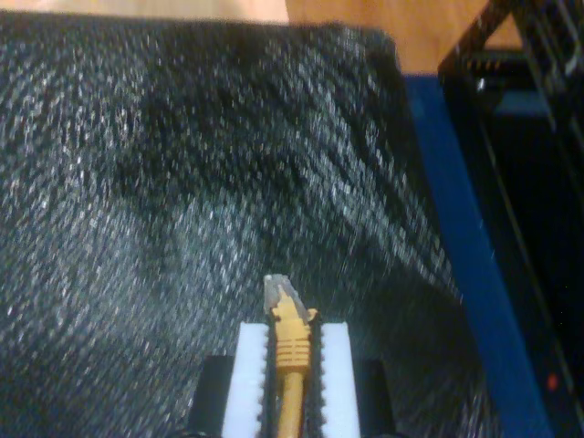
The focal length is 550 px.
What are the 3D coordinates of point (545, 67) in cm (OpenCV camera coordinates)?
(20.7, -12.6, 47.1)

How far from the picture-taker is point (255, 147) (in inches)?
19.30

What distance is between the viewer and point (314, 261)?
46.8 cm

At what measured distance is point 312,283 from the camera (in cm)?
46.0

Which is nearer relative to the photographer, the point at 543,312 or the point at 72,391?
the point at 72,391

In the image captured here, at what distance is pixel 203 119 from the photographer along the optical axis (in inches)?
19.15

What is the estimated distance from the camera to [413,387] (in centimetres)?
44.6

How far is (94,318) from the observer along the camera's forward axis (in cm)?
40.7

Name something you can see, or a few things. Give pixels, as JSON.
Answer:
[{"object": "cable", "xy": [289, 345]}]

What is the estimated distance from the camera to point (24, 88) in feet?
1.49

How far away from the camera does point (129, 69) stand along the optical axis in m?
0.48

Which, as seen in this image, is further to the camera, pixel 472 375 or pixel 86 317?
pixel 472 375

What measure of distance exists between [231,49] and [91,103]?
0.446 ft

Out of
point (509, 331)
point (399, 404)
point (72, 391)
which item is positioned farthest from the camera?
point (509, 331)

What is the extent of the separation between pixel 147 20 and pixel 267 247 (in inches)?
9.23

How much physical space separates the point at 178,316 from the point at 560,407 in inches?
12.02

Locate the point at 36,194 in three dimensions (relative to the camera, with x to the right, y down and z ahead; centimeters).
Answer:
(-20.0, -1.7, 42.8)

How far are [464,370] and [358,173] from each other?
192mm
